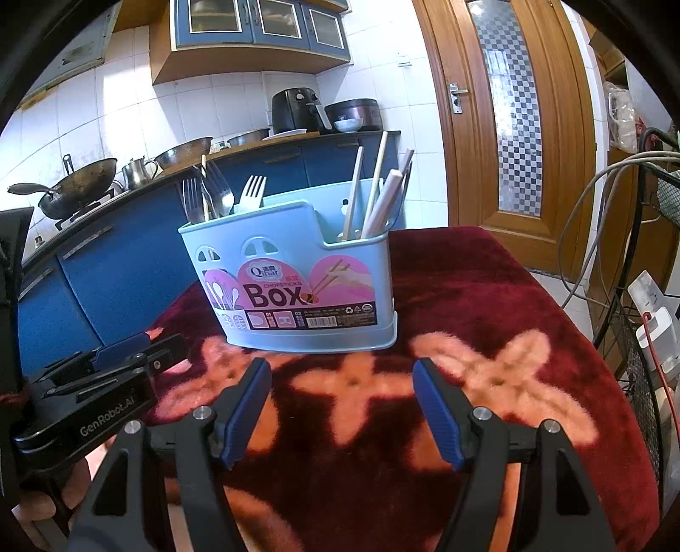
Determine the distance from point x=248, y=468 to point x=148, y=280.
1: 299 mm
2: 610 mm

2

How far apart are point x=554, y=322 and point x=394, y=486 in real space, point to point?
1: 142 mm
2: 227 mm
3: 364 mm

2

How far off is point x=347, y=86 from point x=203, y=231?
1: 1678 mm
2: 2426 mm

1

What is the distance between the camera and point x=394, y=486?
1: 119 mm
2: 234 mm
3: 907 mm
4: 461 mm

1

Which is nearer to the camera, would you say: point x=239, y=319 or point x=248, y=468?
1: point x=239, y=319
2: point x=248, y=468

2

